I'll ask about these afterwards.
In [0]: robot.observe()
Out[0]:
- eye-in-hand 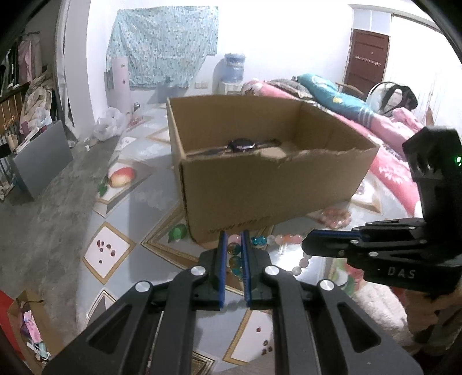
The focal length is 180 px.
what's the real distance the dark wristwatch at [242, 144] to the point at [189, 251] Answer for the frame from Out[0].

9.2 in

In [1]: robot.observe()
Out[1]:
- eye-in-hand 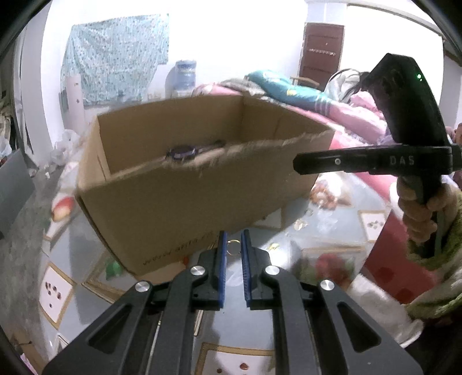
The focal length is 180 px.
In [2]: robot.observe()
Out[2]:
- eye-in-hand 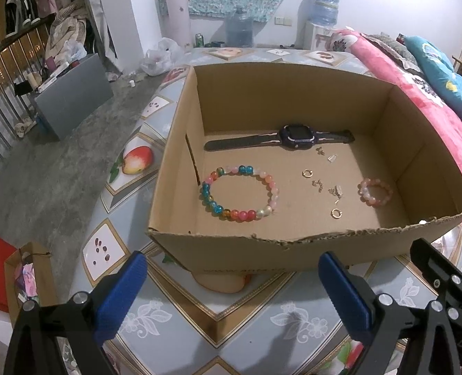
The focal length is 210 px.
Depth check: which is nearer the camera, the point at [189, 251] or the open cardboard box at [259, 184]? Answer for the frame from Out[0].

the open cardboard box at [259, 184]

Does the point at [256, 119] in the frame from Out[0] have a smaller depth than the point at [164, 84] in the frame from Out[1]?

yes

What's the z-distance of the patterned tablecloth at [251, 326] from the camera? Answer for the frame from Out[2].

7.3 in

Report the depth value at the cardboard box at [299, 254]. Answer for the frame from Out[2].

5.9 in

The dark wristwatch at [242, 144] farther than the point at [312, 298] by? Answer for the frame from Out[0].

10.9 in

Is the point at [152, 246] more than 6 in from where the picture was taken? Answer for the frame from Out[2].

yes

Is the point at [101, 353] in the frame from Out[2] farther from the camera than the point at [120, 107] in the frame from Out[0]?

no

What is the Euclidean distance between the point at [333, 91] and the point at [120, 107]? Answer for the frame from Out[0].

79.1 in

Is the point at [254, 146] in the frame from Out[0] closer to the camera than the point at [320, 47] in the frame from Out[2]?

yes

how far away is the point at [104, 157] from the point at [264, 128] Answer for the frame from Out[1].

11.4 in

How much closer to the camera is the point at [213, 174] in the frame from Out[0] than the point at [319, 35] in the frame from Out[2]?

50.5 in

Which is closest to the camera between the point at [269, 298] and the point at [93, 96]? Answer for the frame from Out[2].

the point at [269, 298]

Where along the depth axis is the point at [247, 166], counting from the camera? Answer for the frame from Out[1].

5.6 in

